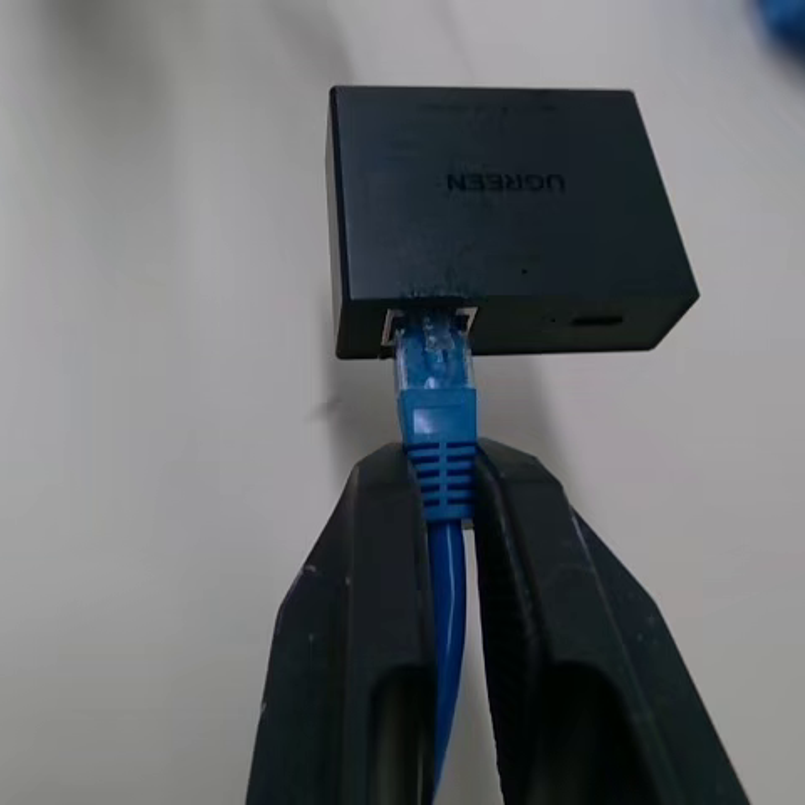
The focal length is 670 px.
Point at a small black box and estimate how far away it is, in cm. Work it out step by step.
Location: (517, 205)
Edge pixels: (330, 223), (671, 213)
Apparent size = √((671 - 330)² + (223 - 213)²) = 341 px
Physical size ≈ 5.6 cm
Depth = focal length × physical size / apparent size = 670 × 5.6 / 341 = 11.0 cm
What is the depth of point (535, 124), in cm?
11.3
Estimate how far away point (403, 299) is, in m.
0.098
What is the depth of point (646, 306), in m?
0.104
